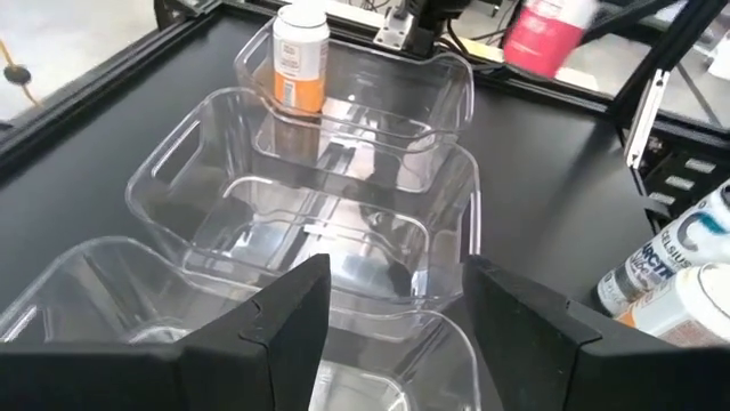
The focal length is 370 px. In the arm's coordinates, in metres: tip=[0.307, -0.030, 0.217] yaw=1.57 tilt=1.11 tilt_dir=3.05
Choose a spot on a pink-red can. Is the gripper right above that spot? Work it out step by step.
Pink-red can: at (553, 22)
Going straight down, the gripper lands: below the image
Offset right in the image ≈ 0.169 m
Offset up in the image ≈ 0.305 m
Image right, in the arm's axes = (cos(yaw), sin(yaw)) = (cos(1.57), sin(1.57)) = (0.001, 1.000)
Image up, in the arm's axes = (-sin(yaw), cos(yaw)) = (-1.000, 0.001)
Move = offset right × image right + offset up × image up = 0.169 × (0.001, 1.000) + 0.305 × (-1.000, 0.001) = (-0.305, 0.169) m
New position = tip + move = (0.307, -0.030) + (-0.305, 0.169) = (0.002, 0.139) m
Distance to move = √((-0.305)² + 0.169²) = 0.349 m
Lined up (within 0.02 m)? 0.349 ≥ 0.02, so no
